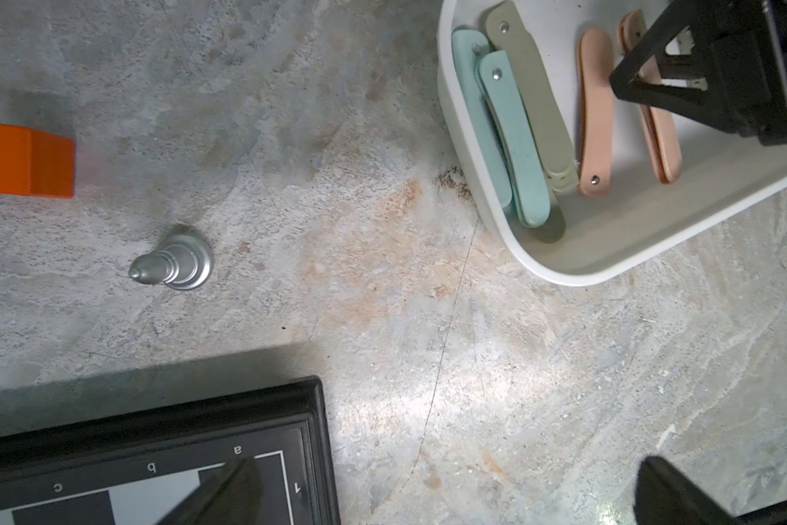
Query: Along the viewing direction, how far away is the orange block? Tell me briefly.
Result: The depth is 17.2 cm.
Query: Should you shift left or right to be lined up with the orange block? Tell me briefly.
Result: Left, judging by the image.
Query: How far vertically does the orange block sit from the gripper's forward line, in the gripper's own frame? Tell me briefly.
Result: Go 4.7 cm up.
